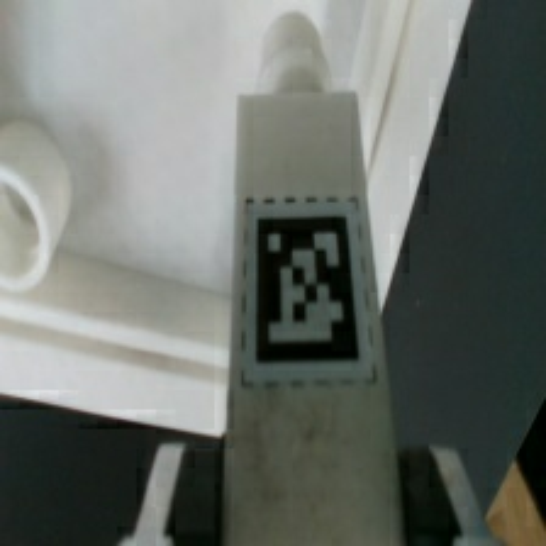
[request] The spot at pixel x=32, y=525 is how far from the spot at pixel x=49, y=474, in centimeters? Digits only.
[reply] 3.0
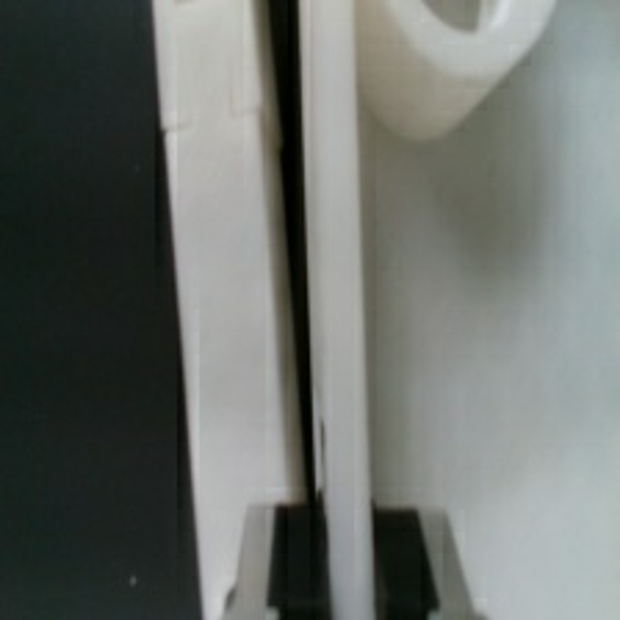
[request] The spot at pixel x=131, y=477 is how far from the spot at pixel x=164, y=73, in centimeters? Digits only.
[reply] 6.8
